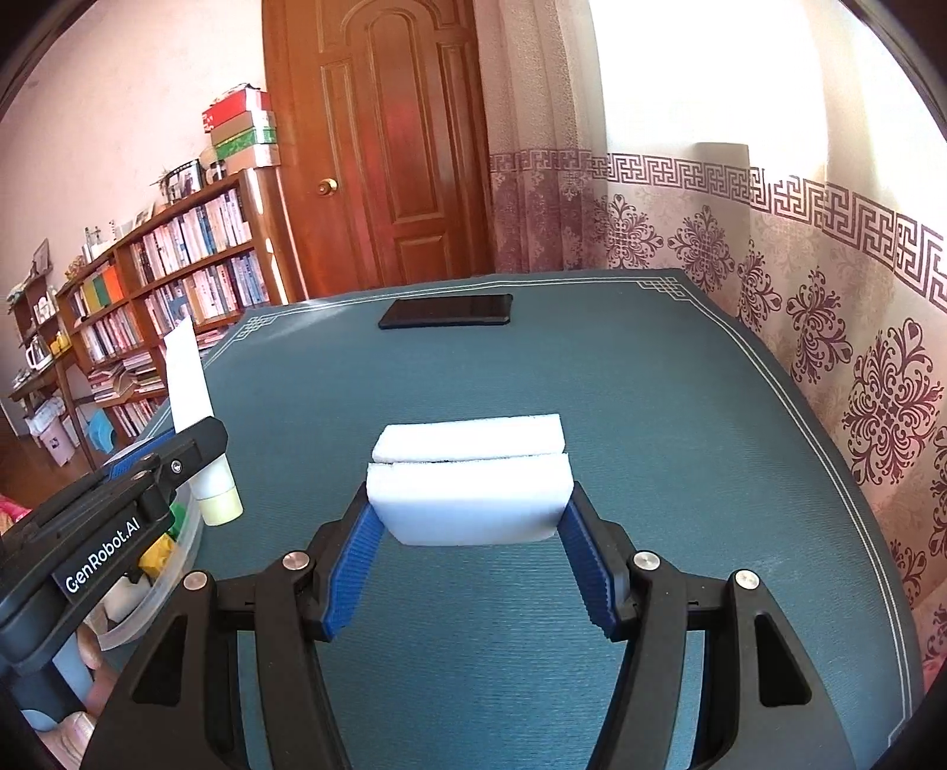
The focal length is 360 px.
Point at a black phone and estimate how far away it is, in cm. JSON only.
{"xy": [447, 311], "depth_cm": 43.8}
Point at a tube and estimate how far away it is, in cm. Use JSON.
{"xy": [193, 385], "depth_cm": 13.2}
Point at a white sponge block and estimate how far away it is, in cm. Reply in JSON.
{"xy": [471, 492], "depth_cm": 10.1}
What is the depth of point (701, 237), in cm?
44.2
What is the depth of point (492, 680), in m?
0.135
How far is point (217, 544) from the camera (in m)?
0.207
